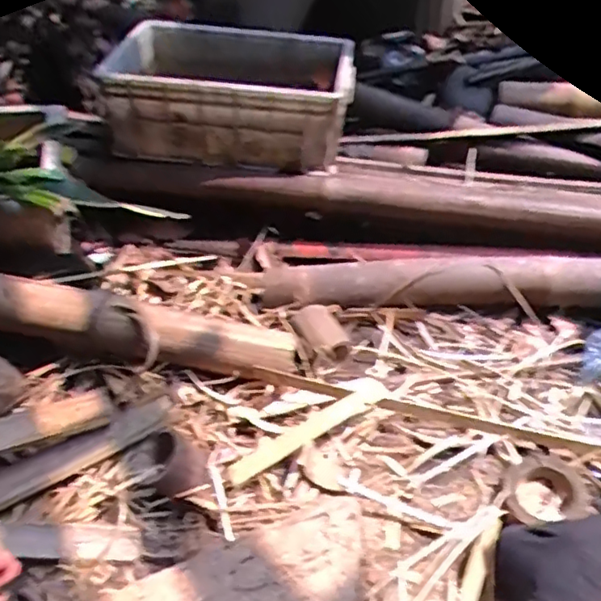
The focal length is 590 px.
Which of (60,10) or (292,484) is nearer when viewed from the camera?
(292,484)

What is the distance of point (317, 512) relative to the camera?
0.638 metres

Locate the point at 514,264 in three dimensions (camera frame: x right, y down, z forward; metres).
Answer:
(0.316, -0.053, 0.878)

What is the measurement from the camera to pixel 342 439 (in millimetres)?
767

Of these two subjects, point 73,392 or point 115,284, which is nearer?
point 73,392

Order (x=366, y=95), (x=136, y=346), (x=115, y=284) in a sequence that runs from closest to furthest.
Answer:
1. (x=136, y=346)
2. (x=115, y=284)
3. (x=366, y=95)

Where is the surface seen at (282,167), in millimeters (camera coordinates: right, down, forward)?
(-32, -233, 1041)

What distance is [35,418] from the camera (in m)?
0.754

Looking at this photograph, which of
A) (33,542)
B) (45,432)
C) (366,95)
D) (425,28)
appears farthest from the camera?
(425,28)

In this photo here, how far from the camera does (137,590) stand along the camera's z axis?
59.4 centimetres

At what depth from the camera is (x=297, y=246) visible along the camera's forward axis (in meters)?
1.008

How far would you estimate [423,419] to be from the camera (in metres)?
0.777

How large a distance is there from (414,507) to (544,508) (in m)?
0.150

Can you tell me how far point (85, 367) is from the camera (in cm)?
83.8

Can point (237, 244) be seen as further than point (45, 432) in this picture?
Yes

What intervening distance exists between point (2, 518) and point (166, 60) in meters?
0.843

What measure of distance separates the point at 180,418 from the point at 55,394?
20.2 cm

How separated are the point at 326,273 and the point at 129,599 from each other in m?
0.529

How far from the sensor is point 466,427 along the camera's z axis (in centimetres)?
76.9

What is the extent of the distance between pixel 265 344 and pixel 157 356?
14.6 cm

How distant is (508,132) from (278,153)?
443mm

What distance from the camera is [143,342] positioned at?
0.834 meters

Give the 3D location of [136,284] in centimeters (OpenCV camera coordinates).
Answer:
(-28.4, -2.7, 103.2)
